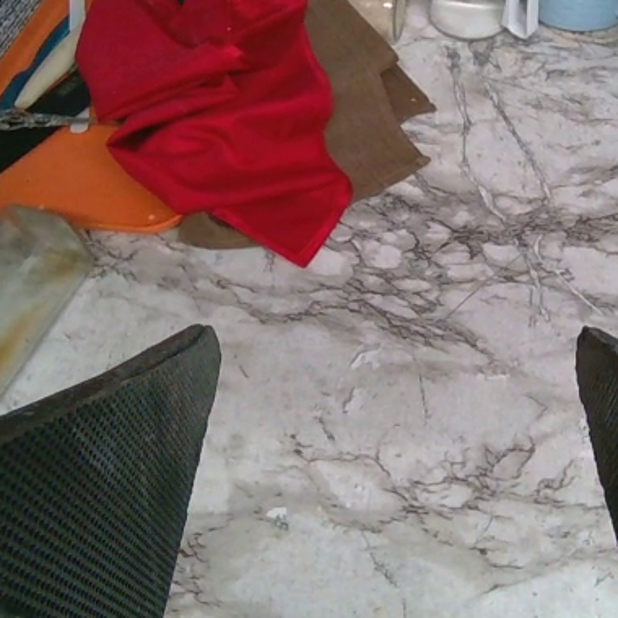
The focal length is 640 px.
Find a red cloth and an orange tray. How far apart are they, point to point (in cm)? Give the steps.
Red cloth: at (215, 82), depth ≈ 48.9 cm
Orange tray: at (70, 178), depth ≈ 49.6 cm
Gap in the image plane ≈ 13.7 cm
Depth gap = 49.6 - 48.9 = 0.7 cm
Distance = √(gap in the image plane² + depth gap²) = √(13.7² + 0.7²) = 13.7 cm
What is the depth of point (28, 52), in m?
0.578
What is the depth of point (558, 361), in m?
0.416
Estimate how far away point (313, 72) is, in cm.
50.4
